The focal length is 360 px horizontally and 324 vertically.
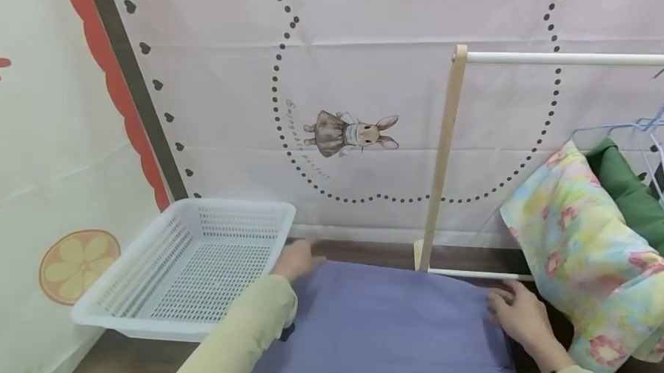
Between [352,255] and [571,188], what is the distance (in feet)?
1.728

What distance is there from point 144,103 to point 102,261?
1.017ft

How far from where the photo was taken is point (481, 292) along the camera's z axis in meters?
0.590

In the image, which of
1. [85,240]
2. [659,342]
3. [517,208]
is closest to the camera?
[659,342]

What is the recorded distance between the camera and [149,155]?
0.709m

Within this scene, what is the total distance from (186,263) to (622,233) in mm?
752

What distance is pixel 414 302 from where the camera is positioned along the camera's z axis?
58.6 cm

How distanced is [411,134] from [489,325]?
389 millimetres

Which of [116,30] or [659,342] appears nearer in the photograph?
[659,342]

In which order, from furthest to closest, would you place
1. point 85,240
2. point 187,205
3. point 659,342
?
point 187,205, point 85,240, point 659,342

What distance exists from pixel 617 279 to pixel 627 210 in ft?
0.429

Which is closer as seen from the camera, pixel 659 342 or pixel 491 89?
pixel 659 342

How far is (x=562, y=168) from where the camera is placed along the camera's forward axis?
23.19 inches

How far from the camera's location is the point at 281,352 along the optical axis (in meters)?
0.544

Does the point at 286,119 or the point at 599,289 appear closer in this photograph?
the point at 599,289

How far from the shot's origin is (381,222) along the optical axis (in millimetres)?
788

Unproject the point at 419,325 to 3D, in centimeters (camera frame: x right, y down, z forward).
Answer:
(14.0, 24.8, 55.0)

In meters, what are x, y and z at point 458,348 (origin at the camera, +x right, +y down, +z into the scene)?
(0.192, 0.275, 0.513)

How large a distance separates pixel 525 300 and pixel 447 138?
11.04 inches

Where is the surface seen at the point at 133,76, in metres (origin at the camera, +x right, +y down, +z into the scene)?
(-0.330, -0.204, 0.657)

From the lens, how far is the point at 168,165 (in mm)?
756

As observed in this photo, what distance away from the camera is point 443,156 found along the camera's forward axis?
0.508 metres

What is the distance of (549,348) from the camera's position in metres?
0.410
